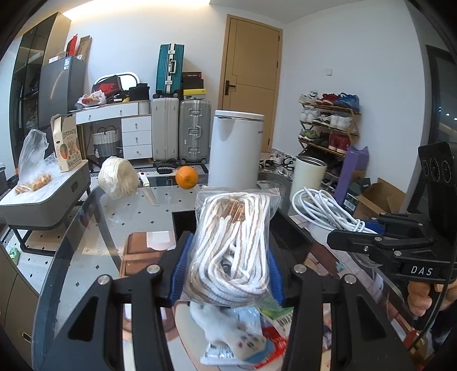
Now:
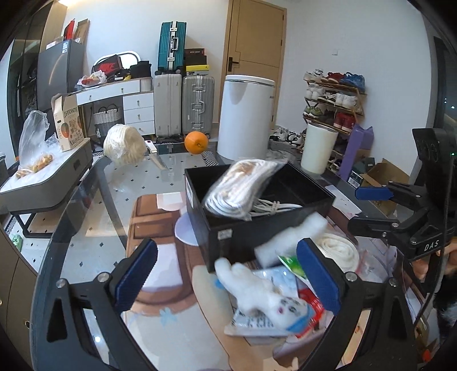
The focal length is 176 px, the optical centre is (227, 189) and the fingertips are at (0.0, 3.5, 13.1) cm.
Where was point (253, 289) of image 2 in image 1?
[217, 325]
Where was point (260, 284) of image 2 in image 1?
[224, 322]
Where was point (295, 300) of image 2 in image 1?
[255, 337]
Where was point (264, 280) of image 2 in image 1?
[230, 318]
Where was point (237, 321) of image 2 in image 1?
[209, 352]
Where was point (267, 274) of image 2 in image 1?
[237, 311]
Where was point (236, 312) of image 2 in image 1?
[208, 345]
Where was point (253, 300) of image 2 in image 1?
[217, 335]
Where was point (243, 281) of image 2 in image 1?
[210, 318]
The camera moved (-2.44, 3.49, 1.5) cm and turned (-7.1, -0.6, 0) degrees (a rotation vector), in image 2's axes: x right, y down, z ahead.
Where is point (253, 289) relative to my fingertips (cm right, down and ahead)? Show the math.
In image 1: (217, 325)
Lens distortion: too large to triangulate
Depth by eye ≈ 12.3 cm
Right of the camera ≈ 2.0 cm
Down from the camera ≈ 7.9 cm
Offset = (right, down, depth) - fingertips = (2.0, 7.9, 12.3) - (0.0, 3.5, 13.1) = (2.0, 4.4, -0.8) cm
Between the fingers? no
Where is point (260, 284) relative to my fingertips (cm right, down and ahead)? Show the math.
In image 1: (224, 322)
Lens distortion: too large to triangulate
Depth by eye ≈ 12.7 cm
Right of the camera ≈ 2.6 cm
Down from the camera ≈ 7.8 cm
Offset = (right, down, depth) - fingertips = (2.6, 7.8, 12.7) - (0.0, 3.5, 13.1) = (2.6, 4.3, -0.4) cm
Between the fingers? no
